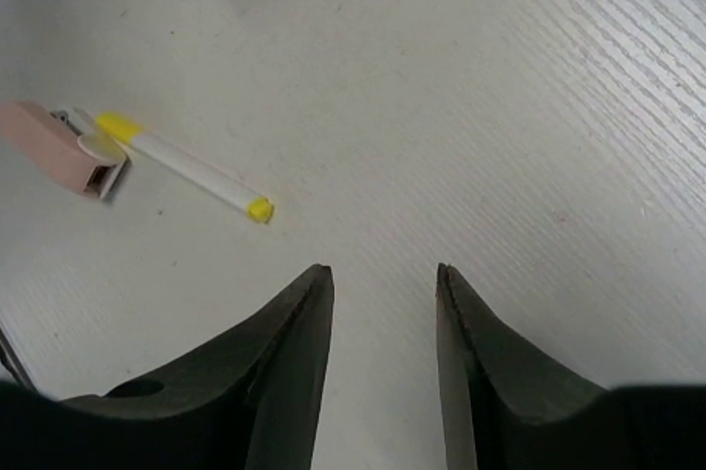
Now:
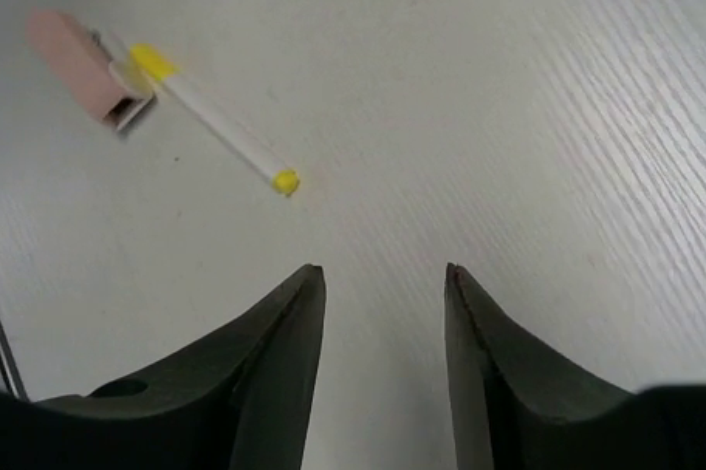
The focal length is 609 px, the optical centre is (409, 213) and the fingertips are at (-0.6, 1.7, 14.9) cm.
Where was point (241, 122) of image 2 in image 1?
[209, 164]
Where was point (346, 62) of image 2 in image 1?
[290, 83]
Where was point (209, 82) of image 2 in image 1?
[173, 133]
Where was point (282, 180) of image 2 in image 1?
[256, 209]
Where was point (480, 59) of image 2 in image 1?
[415, 48]
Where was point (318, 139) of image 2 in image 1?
[282, 163]
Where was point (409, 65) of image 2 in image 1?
[349, 71]
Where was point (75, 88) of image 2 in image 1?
[51, 170]
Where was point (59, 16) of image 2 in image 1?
[20, 105]
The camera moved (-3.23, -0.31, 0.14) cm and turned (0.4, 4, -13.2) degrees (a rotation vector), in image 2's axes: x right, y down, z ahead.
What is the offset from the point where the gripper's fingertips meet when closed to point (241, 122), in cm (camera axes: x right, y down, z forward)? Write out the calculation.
Same point in image 1: (209, 164)
Lens distortion: small
Corrected for the turn = (209, 164) rotated by (-0.4, -4, 13.2) degrees = (178, 117)
Parallax in x = 178 - 241 = -63 px
Pixels from centre = 178 - 409 = -231 px
Depth = (focal length * move right - pixels from centre * move ahead) / parallax = (609 * (-3.23) - (-231) * 0.14) / (-63) = (-1967.07 - (-32.34)) / (-63) = -1934.73 / (-63) = 30.7 cm
Right of the camera = (x - centre x) * depth / focal length = (241 - 409) * 30.7 / 609 = -8.5 cm
Down from the camera = (y - centre y) * depth / focal length = (122 - 213) * 30.7 / 609 = -4.6 cm
Offset = (right, down, depth) - fingertips = (-8.5, -4.6, 30.7) - (-0.6, 1.7, 14.9) = (-7.9, -6.3, 15.8) cm
Would closing now pinch that exact spot? no
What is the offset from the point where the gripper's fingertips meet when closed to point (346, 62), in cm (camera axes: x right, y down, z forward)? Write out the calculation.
Same point in image 1: (290, 83)
Lens distortion: small
Corrected for the turn = (290, 83) rotated by (-0.4, -4, 13.2) degrees = (279, 57)
Parallax in x = 279 - 346 = -67 px
Pixels from centre = 279 - 409 = -130 px
Depth = (focal length * move right - pixels from centre * move ahead) / parallax = (609 * (-3.23) - (-130) * 0.14) / (-67) = (-1967.07 - (-18.2)) / (-67) = -1948.87 / (-67) = 29.1 cm
Right of the camera = (x - centre x) * depth / focal length = (346 - 409) * 29.1 / 609 = -3.0 cm
Down from the camera = (y - centre y) * depth / focal length = (62 - 213) * 29.1 / 609 = -7.2 cm
Offset = (right, down, depth) - fingertips = (-3.0, -7.2, 29.1) - (-0.6, 1.7, 14.9) = (-2.4, -8.9, 14.2) cm
Would closing now pinch that exact spot? no
